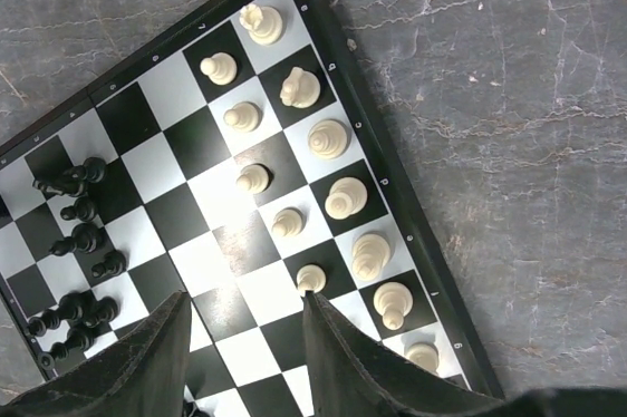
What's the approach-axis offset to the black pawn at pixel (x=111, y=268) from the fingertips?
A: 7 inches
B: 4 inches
B
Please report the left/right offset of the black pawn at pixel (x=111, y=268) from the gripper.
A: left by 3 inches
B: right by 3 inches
A
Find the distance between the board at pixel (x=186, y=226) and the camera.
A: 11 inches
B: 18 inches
A
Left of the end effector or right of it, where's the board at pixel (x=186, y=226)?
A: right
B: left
B
